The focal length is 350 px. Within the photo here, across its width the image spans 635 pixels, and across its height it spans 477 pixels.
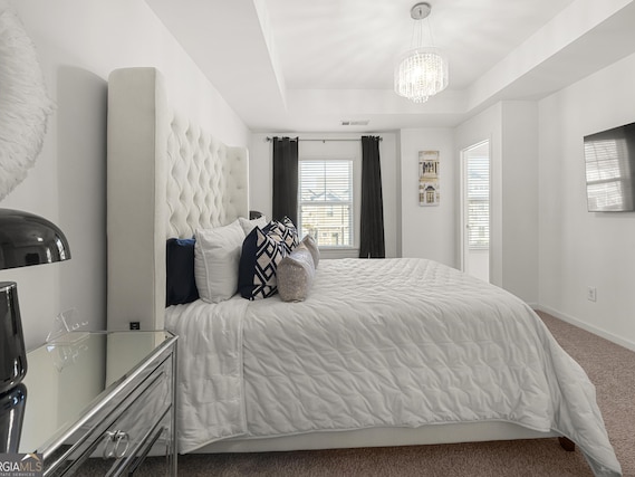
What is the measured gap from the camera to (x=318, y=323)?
157 centimetres

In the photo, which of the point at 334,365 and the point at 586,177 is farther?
the point at 586,177

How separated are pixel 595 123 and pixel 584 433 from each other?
2.93 m

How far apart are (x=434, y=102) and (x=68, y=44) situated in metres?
3.99

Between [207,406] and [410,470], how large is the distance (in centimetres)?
92

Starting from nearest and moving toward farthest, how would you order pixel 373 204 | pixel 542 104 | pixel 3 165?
1. pixel 3 165
2. pixel 542 104
3. pixel 373 204

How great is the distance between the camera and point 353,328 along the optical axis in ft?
5.13

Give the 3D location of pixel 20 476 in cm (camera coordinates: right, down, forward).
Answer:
(-49, 39, 60)

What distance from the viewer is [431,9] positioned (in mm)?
2688

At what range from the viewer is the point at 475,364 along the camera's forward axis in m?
1.55

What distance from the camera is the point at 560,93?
358cm

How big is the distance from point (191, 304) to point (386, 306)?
3.12 ft

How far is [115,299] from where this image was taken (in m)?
1.54

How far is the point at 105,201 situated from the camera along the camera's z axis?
1641mm

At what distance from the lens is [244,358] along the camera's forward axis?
60.4 inches

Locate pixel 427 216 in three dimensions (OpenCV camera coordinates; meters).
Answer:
(1.61, -0.32, 5.04)

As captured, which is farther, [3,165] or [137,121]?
[137,121]

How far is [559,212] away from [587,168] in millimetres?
629

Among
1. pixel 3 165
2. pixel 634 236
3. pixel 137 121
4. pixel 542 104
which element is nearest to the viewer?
pixel 3 165

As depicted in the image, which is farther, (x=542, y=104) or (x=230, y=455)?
(x=542, y=104)

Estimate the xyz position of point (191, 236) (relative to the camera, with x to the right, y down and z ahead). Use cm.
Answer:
(-82, -1, 231)

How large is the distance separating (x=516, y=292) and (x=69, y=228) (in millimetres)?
4185

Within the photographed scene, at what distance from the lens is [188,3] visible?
204 centimetres
